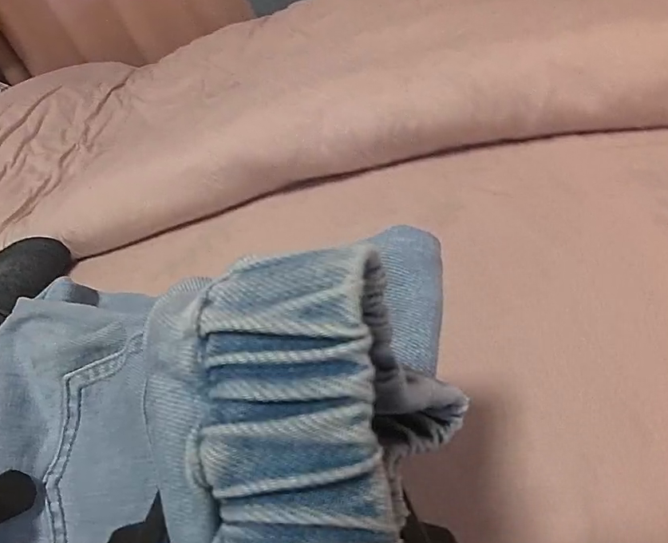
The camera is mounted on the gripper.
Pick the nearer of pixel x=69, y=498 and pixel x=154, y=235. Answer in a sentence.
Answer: In the depth comparison of pixel x=69, y=498 and pixel x=154, y=235, the closer one is pixel x=69, y=498.
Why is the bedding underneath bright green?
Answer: The bedding isn't green; it's a dusty pink or peach color.
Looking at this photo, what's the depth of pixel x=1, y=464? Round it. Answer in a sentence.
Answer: Measured from the camera, pixel x=1, y=464 is 16 cm away.
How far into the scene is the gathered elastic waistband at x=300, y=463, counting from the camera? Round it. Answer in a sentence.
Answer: The distance between the lens and the gathered elastic waistband at x=300, y=463 is 7 cm.
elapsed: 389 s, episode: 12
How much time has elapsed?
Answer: 389 s
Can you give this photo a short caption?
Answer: Light-blue denim on pink bedding
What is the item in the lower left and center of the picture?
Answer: a denim garment
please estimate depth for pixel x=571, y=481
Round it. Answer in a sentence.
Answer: Pixel x=571, y=481 has a depth from the camera of 19 cm.
